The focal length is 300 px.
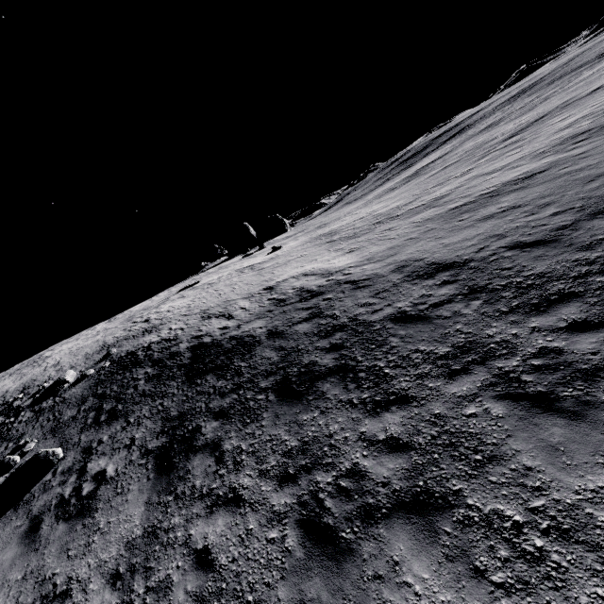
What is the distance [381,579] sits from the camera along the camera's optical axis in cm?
401

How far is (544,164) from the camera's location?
14156mm

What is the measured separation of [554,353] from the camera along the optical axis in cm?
542

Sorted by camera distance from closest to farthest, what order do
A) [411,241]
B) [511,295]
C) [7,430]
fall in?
[511,295] → [411,241] → [7,430]

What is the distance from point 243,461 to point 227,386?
3.72m

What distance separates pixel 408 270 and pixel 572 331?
6.56 m

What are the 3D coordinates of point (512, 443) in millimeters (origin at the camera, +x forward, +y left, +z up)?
(4535, -3168, -2119)

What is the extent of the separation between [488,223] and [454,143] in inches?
1956

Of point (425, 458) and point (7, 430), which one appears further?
point (7, 430)

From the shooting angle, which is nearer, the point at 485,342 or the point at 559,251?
the point at 485,342

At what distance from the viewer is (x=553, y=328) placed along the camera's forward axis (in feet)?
19.3

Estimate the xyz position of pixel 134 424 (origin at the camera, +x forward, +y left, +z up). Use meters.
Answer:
(11.37, 6.31, -4.60)

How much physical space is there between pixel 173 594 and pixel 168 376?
9.47 meters

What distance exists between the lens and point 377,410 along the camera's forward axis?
6.51 metres

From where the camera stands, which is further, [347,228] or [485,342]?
[347,228]

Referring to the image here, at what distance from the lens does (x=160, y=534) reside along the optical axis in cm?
662

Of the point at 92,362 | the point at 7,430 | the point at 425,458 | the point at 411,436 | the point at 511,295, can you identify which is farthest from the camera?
the point at 92,362

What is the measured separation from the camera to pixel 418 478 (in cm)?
485

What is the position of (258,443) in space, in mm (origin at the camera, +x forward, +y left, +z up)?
(7641, 1110, -3570)

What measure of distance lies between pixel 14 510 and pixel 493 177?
2543 cm

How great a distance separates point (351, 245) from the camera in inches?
787

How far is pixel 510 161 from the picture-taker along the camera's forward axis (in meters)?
18.2

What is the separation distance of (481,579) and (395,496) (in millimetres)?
1432
